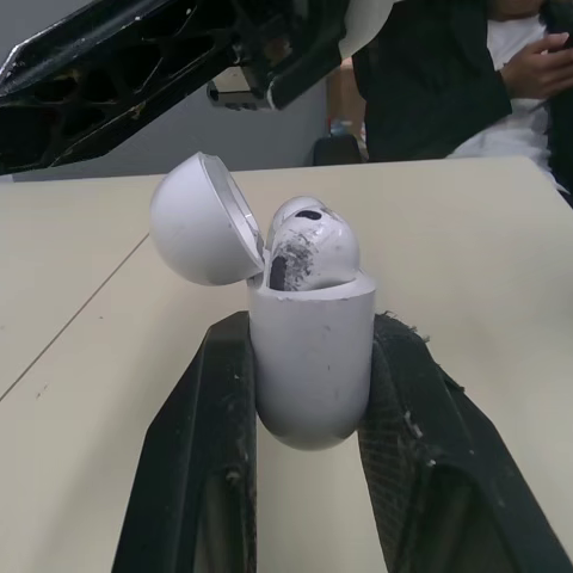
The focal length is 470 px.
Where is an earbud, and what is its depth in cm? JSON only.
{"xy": [315, 247], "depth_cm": 7.4}
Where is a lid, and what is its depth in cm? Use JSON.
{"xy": [204, 229], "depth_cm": 7.2}
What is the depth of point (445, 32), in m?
0.851
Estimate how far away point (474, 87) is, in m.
0.873
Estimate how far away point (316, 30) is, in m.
0.109
